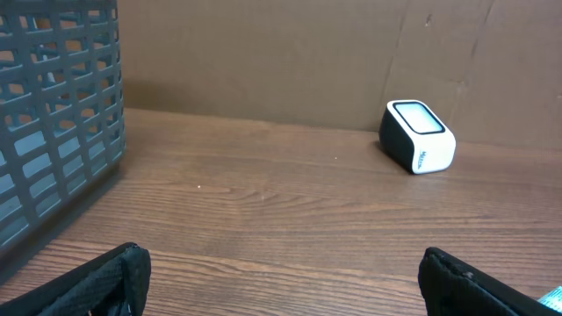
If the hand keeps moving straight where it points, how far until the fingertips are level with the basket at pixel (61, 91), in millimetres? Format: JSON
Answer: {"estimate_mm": 189}
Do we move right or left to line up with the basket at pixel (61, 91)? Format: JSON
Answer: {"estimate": "left"}
